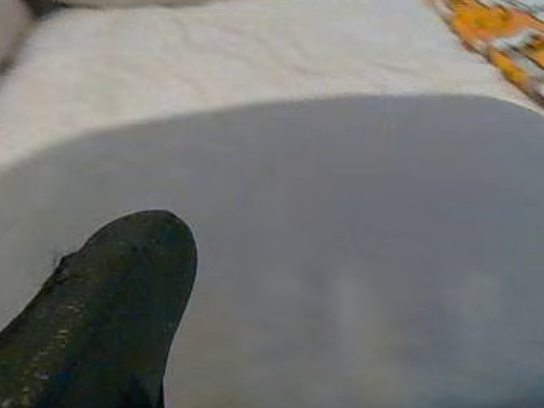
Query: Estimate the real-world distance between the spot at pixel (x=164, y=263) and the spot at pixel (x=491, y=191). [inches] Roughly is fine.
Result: around 9 inches
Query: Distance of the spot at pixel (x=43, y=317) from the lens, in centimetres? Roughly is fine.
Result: around 7 centimetres
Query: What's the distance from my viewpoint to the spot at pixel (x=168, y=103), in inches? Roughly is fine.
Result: around 29 inches
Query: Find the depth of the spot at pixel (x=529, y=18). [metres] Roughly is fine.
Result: around 0.87 metres
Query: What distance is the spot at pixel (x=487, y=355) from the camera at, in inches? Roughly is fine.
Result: around 10 inches
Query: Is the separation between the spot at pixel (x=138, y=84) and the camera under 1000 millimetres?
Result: yes
